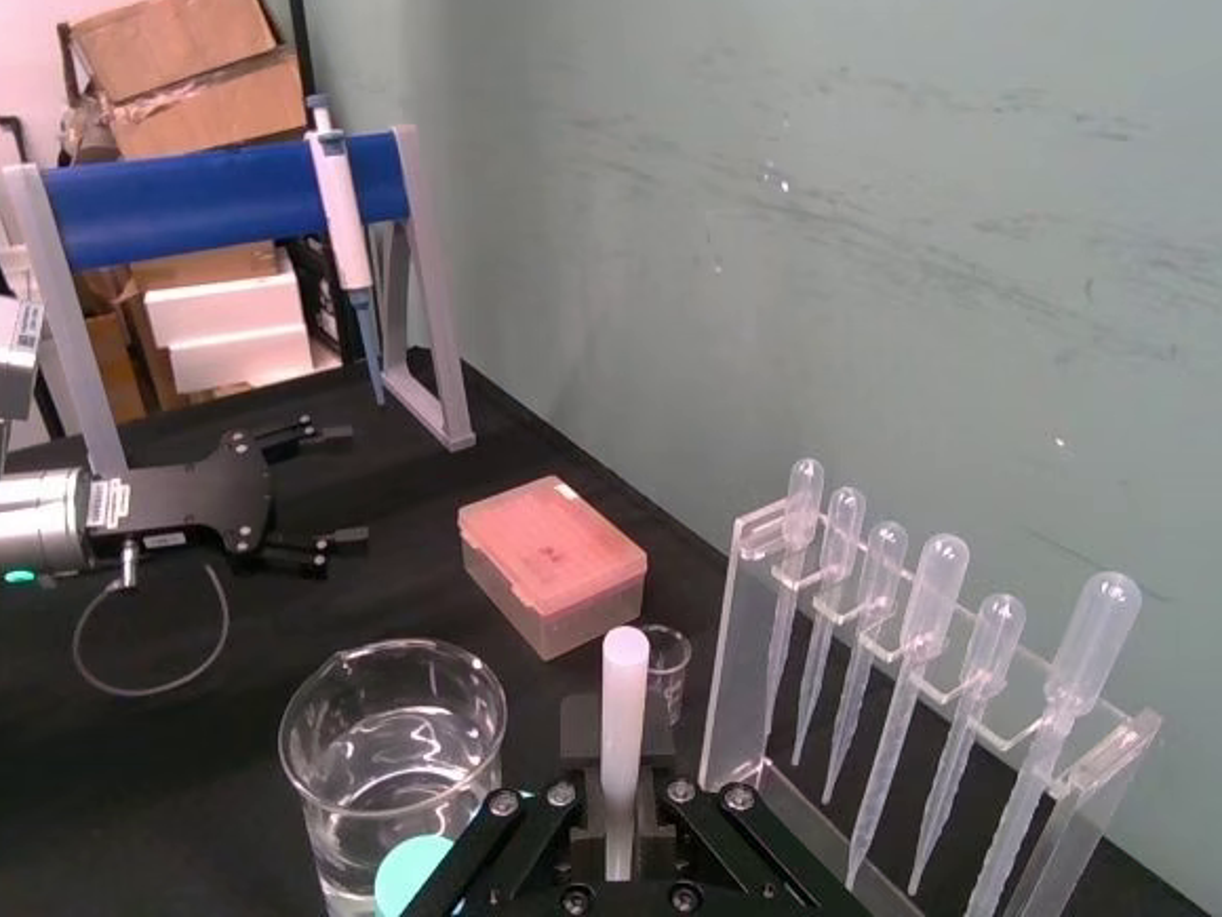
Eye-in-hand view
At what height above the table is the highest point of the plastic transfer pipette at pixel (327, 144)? Measured up from the table, the highest point of the plastic transfer pipette at pixel (327, 144) is at 10.8 inches.
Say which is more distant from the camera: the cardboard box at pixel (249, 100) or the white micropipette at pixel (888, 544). Of the cardboard box at pixel (249, 100) and the white micropipette at pixel (888, 544), the one with the larger depth is the cardboard box.
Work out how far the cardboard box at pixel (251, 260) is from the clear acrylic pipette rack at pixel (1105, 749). The segment joining the cardboard box at pixel (251, 260) and the clear acrylic pipette rack at pixel (1105, 749) has a length of 70.4 inches.
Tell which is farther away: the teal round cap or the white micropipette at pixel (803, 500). Of the teal round cap and the white micropipette at pixel (803, 500), the one farther from the camera is the white micropipette.
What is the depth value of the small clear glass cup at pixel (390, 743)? From where the picture was taken, the small clear glass cup at pixel (390, 743) is about 15.8 inches away.
